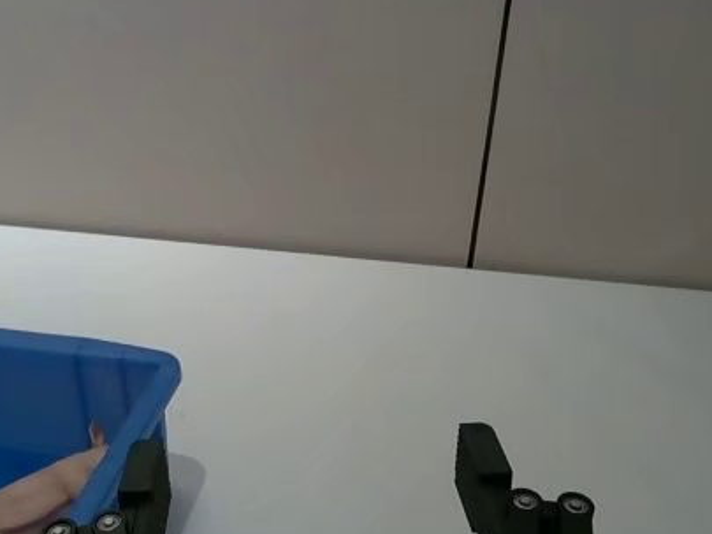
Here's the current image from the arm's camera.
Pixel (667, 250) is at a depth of 55.2 cm.
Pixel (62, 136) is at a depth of 55.7 cm.
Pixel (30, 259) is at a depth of 53.7 cm.
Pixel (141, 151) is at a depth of 55.9 cm.
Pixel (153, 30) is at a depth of 51.3 cm.
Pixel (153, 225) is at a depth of 58.9 cm.
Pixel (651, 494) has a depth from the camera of 36.7 cm.
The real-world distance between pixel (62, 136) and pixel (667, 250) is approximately 49.1 cm.
